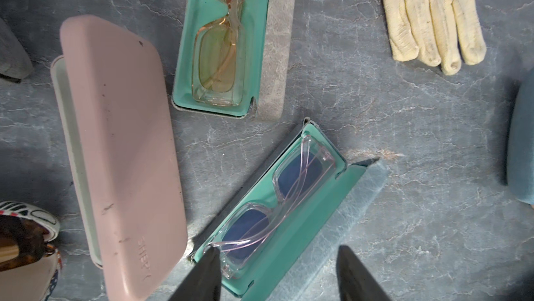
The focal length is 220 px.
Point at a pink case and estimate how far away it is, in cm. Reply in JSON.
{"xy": [114, 70], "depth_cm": 12.9}
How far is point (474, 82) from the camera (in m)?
0.280
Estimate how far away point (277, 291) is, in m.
0.146
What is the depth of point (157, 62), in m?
0.171
